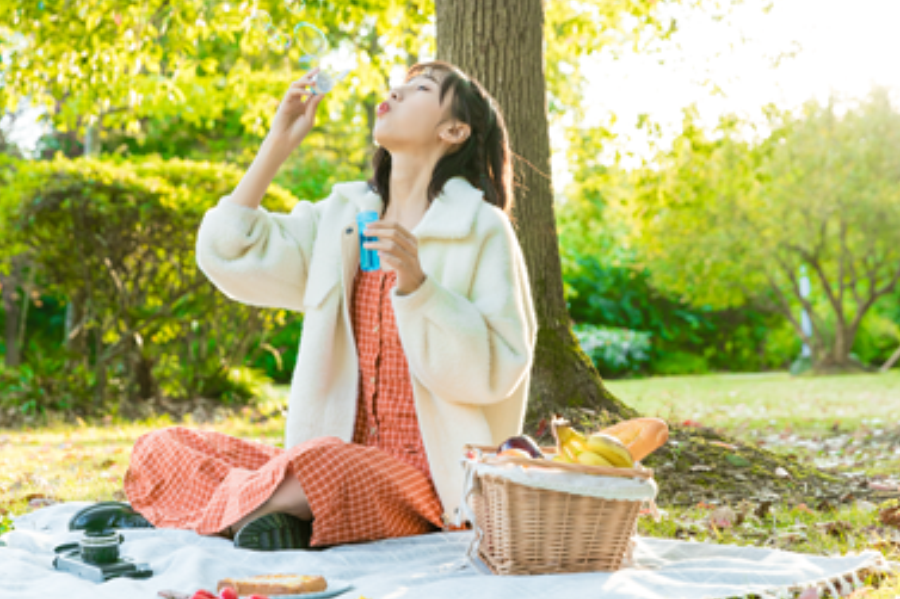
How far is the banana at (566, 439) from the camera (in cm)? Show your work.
Edges: (567, 419), (567, 461)
Real span ~ 12.0 cm
Span in the image = 461 - 419 = 42 px
Focal length ~ 980 px
Distance from the camera = focal length * real span / span in the image = 980 * 12.0 / 42 = 280.0 cm
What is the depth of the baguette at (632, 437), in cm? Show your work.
Edges: (600, 432), (669, 432)
Real span ~ 21.0 cm
Span in the image = 669 - 600 = 69 px
Distance from the camera = focal length * real span / span in the image = 980 * 21.0 / 69 = 298.3 cm
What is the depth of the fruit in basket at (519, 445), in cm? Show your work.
Edges: (498, 447), (543, 454)
Real span ~ 12.7 cm
Span in the image = sqrt((543 - 498)**2 + (454 - 447)**2) = 46 px
Distance from the camera = focal length * real span / span in the image = 980 * 12.7 / 46 = 270.6 cm
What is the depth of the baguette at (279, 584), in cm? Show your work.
Edges: (217, 584), (327, 584)
Real span ~ 27.4 cm
Span in the image = 327 - 217 = 110 px
Distance from the camera = focal length * real span / span in the image = 980 * 27.4 / 110 = 244.1 cm
